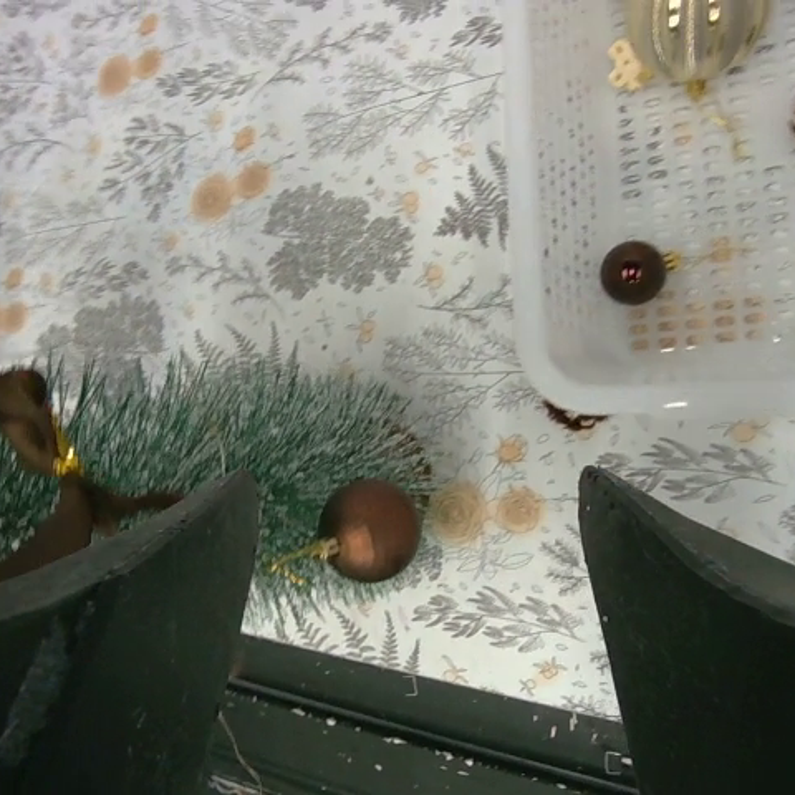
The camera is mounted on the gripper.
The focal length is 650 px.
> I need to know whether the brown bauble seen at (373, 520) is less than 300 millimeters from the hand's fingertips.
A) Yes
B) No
A)
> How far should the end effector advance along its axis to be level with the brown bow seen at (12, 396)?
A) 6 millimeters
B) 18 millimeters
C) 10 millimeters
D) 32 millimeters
D)
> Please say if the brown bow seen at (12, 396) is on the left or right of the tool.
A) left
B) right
A)
